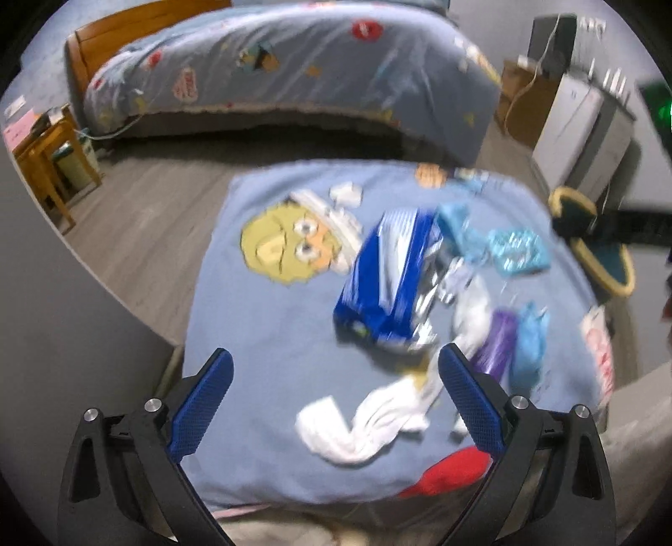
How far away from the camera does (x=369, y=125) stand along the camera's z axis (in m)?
0.608

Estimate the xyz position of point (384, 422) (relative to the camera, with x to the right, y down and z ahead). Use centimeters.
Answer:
(3.6, 10.9, 17.0)

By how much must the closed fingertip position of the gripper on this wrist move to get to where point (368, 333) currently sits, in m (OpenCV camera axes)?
(0.027, 0.011, 0.075)

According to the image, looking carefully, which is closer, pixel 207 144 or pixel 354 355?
pixel 354 355

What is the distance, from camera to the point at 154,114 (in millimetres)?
753

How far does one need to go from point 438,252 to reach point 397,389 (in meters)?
0.137

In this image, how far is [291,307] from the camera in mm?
240

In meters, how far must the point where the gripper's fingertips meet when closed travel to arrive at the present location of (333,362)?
0.090

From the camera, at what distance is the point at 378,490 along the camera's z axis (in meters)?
0.147

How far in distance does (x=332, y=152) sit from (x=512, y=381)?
82.6 cm

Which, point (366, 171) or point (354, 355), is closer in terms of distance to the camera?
point (354, 355)

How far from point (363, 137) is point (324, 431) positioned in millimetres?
947

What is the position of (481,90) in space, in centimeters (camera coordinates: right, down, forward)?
(33.5, -43.1, 40.8)

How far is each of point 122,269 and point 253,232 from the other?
1.777 ft

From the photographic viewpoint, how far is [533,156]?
897 mm

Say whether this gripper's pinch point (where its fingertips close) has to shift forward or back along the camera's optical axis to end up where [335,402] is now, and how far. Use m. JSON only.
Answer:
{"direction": "forward", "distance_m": 0.061}

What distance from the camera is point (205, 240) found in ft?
1.925

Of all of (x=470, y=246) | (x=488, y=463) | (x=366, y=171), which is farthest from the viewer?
(x=366, y=171)

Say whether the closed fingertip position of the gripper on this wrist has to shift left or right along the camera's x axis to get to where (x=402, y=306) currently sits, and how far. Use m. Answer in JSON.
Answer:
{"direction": "right", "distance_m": 0.054}

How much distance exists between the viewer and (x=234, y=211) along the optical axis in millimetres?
306

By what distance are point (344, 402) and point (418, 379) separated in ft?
0.219

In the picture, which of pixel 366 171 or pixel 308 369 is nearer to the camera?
pixel 308 369

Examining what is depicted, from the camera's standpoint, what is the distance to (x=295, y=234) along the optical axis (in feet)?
0.953

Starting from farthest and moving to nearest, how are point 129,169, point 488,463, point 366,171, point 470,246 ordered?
point 129,169, point 366,171, point 470,246, point 488,463

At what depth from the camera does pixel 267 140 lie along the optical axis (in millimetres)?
848

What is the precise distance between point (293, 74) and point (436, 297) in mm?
666

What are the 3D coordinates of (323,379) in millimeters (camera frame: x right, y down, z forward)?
(-10, 85, 203)
